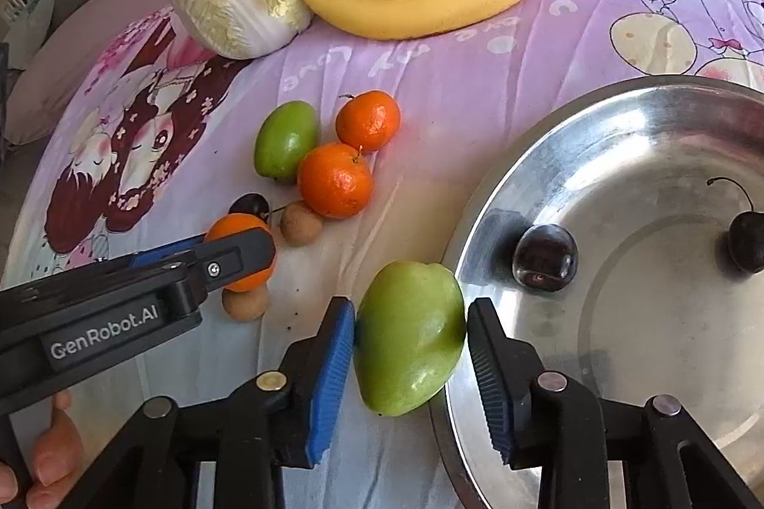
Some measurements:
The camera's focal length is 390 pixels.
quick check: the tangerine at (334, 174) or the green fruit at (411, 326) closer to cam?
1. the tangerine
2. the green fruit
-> 2
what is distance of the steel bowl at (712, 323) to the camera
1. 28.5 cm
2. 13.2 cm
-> 2
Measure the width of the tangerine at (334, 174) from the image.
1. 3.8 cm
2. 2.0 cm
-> 1
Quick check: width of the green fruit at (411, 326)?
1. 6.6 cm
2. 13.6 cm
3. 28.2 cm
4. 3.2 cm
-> 4
